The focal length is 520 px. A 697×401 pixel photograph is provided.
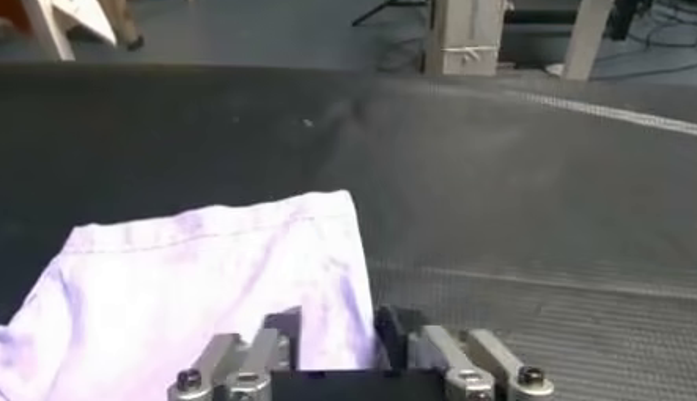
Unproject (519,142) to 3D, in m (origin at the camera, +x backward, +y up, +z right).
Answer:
(-0.319, 0.035, 0.103)

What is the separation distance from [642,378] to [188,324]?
0.653 feet

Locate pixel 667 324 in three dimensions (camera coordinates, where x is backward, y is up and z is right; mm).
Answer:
(-229, -53, 137)

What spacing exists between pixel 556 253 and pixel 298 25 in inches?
86.82

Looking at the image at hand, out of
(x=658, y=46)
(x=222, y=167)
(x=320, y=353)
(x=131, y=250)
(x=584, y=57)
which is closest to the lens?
(x=320, y=353)

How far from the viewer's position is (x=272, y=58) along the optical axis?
6.794 ft

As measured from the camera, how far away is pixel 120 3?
2.020 m

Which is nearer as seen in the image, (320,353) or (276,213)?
(320,353)

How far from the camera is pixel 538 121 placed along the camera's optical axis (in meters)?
0.333

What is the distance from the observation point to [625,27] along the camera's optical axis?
2.029 meters

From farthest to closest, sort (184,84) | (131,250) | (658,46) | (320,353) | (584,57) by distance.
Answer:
(658,46)
(584,57)
(184,84)
(131,250)
(320,353)

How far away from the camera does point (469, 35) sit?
1079 mm

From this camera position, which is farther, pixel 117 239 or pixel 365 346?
pixel 117 239

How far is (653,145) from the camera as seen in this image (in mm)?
314

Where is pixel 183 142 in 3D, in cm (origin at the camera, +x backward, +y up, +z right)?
(-32.9, 3.8, -10.7)

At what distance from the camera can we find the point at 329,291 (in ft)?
0.832

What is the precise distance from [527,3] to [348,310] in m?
2.455

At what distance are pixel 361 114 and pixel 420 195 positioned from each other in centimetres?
8.4

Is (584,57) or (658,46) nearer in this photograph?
(584,57)

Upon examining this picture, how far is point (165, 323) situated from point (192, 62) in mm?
2005

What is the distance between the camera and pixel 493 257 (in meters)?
0.257

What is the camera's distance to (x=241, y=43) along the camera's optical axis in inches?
85.94

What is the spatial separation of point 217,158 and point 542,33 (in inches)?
85.07
